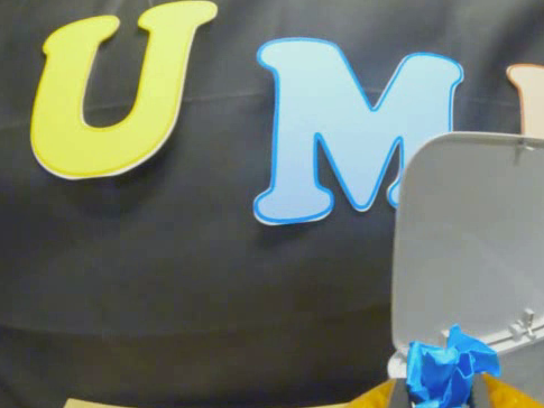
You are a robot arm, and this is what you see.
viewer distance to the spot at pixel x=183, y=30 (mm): 543
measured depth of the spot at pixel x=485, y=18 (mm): 585
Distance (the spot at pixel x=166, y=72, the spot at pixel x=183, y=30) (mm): 86
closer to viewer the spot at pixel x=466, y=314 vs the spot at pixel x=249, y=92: spot at pixel x=466, y=314
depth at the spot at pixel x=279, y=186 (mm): 575
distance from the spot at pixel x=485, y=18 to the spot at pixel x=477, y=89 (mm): 207
